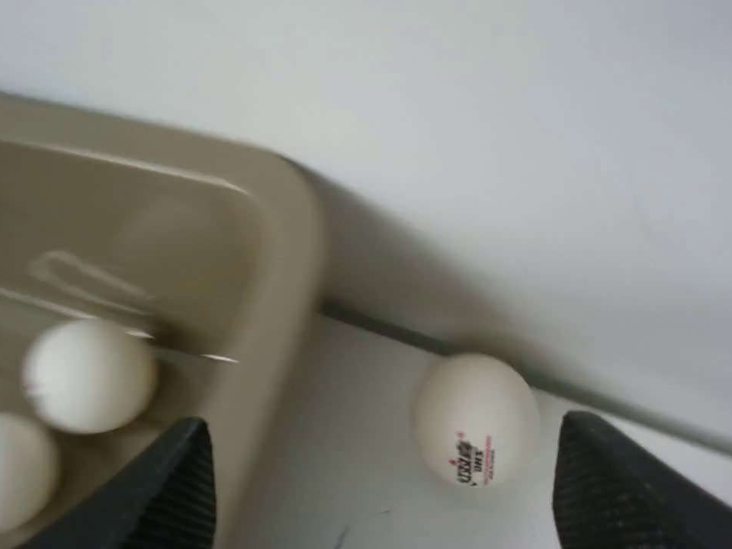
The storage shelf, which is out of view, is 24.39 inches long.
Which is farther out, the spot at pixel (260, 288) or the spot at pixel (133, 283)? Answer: spot at pixel (133, 283)
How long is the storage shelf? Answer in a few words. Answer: 24.39 inches
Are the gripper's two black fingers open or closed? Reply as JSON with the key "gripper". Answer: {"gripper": "open"}
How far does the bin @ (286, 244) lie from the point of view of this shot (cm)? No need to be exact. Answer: 17
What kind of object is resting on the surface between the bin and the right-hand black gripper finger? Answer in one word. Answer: Ball
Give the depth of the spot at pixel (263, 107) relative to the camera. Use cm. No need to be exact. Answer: 16
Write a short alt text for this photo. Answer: Gripper above a white ball beside a bin
